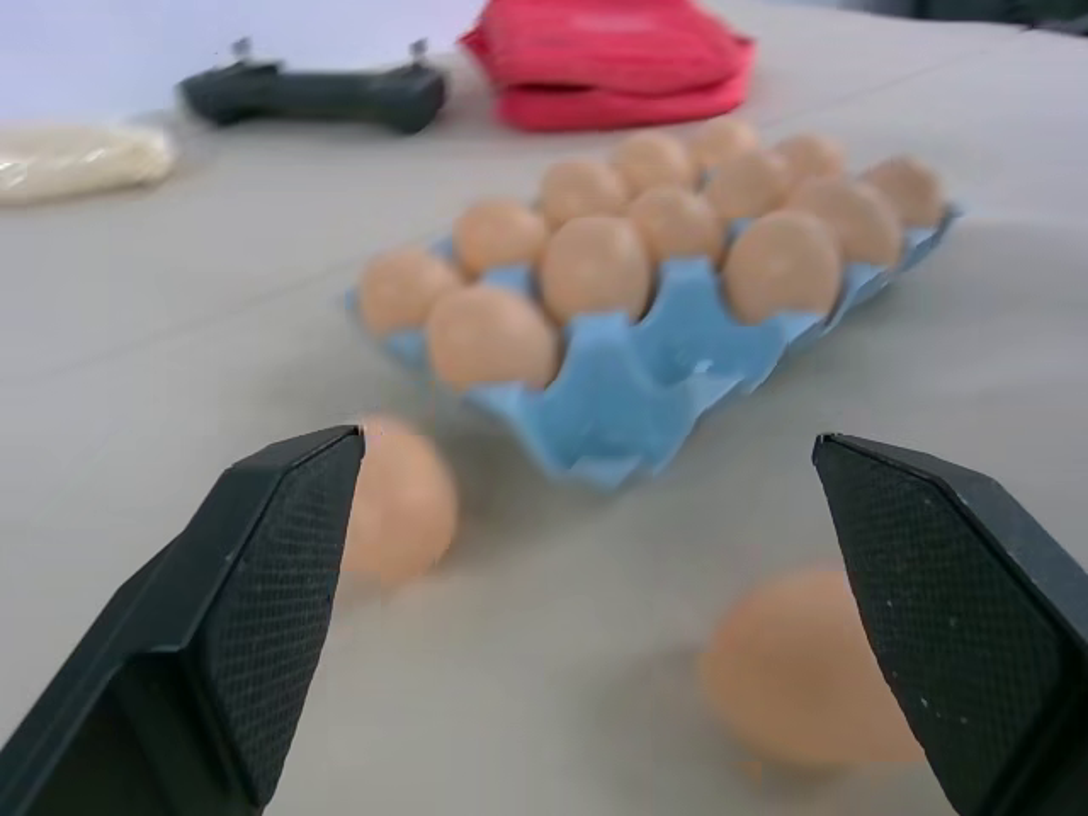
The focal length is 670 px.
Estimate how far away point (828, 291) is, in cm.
22.9
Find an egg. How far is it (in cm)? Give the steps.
Pixel: (402, 526)
Endpoints: (394, 585), (415, 430)
Span in pixels = sqrt((415 - 394)**2 + (585 - 430)**2) = 156 px
True span ~ 4.0 cm
Distance = focal length * true span / span in pixels = 670 * 4.0 / 156 = 17.2 cm
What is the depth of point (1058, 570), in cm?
6.2
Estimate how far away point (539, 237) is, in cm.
25.1
